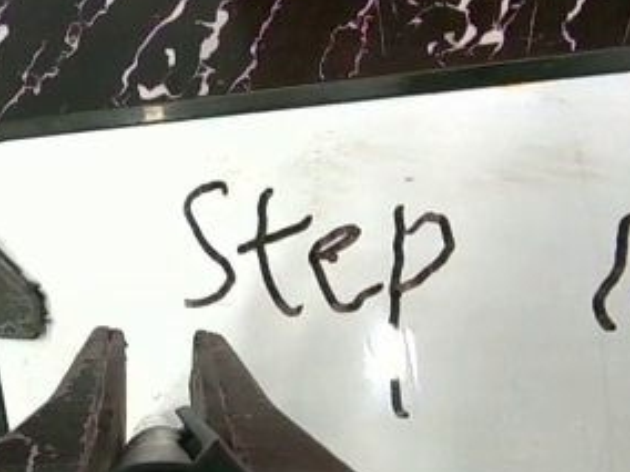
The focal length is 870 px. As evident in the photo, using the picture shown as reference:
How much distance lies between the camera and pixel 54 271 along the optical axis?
9.10 inches

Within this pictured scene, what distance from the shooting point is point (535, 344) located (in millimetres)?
206

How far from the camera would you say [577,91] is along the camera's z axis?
0.194 m

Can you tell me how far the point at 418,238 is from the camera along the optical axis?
0.207m

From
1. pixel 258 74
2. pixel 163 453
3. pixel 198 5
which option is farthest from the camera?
pixel 198 5

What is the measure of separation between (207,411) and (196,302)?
118mm

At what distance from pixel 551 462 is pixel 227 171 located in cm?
10.2

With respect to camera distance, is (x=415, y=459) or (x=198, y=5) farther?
(x=198, y=5)

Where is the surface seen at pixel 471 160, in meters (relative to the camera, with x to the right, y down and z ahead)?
(0.034, -0.017, 0.202)

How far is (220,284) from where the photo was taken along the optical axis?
221 millimetres

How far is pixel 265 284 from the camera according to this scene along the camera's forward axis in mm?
218

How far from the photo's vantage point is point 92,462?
8.8cm

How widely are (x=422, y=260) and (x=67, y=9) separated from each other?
31.0 centimetres

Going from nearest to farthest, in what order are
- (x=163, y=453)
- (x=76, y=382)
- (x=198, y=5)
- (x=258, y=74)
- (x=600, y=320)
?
(x=163, y=453) < (x=76, y=382) < (x=600, y=320) < (x=258, y=74) < (x=198, y=5)

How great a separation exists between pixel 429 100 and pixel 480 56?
0.593ft

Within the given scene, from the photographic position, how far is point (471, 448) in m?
0.213

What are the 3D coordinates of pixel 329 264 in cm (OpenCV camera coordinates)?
(0.3, 0.7, 21.3)

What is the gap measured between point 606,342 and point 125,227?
4.63 inches

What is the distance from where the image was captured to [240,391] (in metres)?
0.115

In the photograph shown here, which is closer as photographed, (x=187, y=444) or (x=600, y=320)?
(x=187, y=444)

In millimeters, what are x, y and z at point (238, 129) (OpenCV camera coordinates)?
(-19, -26, 212)

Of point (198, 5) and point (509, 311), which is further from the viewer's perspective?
point (198, 5)
